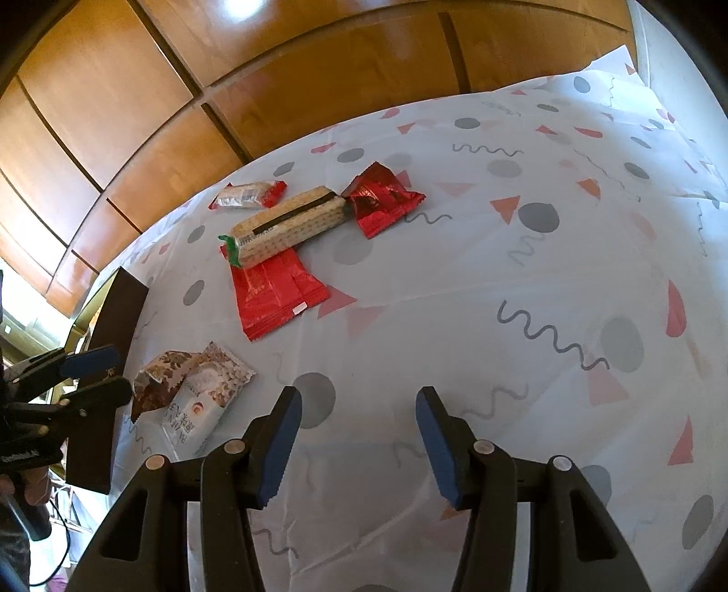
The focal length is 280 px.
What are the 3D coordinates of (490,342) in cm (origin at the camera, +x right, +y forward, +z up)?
(6.5, 12.7, -1.2)

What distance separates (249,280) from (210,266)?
0.097 metres

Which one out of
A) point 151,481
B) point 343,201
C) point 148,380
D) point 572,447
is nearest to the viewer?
point 151,481

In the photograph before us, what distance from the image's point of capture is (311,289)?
0.181 metres

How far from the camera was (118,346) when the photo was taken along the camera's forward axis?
23.1 centimetres

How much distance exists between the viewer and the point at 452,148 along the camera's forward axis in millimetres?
223

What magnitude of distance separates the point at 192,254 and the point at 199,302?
3.86 inches

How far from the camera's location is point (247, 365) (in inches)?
6.79

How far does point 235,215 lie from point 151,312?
155 mm

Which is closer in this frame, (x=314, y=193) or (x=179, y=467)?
(x=179, y=467)

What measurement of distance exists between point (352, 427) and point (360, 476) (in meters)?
0.024

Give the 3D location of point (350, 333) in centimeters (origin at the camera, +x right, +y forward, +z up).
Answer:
(-0.4, 15.8, -0.9)

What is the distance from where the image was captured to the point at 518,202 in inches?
6.48

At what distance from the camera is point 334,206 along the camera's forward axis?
200mm

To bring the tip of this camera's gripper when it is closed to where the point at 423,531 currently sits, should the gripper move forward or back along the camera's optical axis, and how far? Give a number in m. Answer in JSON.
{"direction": "back", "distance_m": 0.038}

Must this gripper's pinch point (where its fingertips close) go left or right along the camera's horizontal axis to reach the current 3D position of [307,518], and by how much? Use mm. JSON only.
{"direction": "left", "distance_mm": 26}

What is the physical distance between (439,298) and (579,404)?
94 mm

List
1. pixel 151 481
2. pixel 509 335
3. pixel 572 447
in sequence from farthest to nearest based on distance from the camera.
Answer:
pixel 509 335 → pixel 572 447 → pixel 151 481

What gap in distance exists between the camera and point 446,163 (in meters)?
0.212

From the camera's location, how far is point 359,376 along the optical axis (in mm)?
143

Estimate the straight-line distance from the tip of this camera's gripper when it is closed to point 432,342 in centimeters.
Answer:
4.5

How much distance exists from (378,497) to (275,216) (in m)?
0.199

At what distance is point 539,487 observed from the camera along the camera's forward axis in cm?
5.5

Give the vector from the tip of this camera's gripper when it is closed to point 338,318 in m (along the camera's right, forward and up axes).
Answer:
(-0.013, 0.037, 0.036)

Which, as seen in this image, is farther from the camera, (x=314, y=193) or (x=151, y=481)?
(x=314, y=193)

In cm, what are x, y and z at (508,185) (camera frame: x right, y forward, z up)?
(11.5, 17.6, 10.2)
